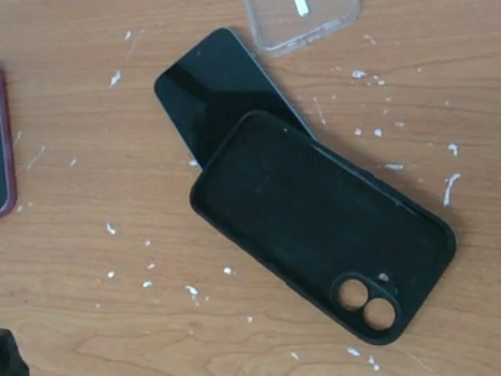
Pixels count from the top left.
> Distance the end effector must still advance to come level with the black phone case at pixel column 302, row 208, in centimeters?
21.5 cm
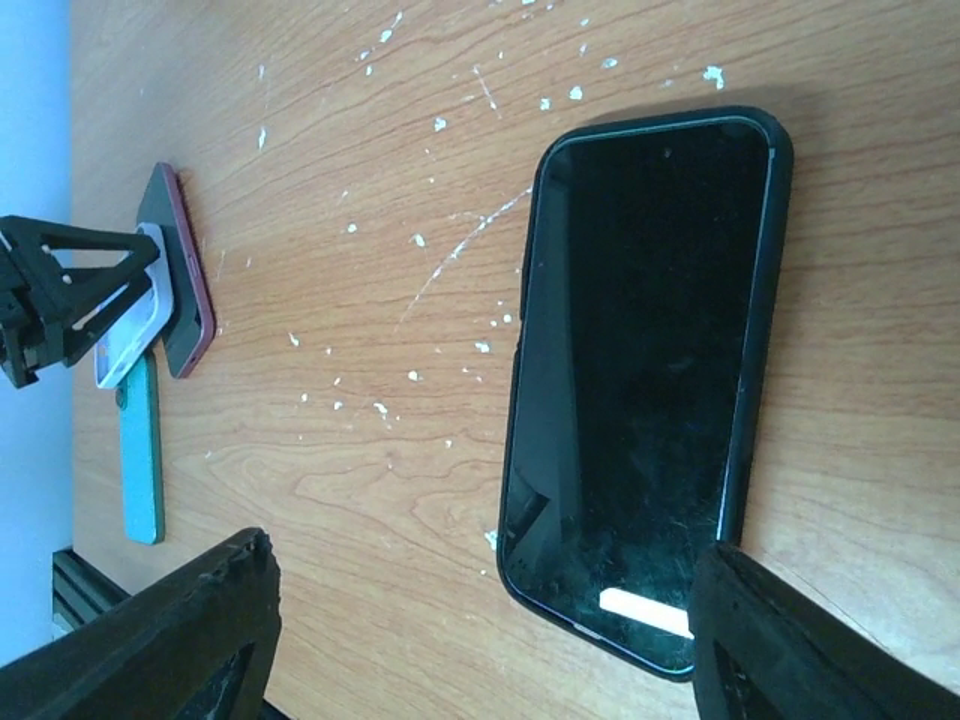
> Distance the end effector must still advance to come level with the black phone at pixel column 657, row 213, in centimeters?
8.8 cm
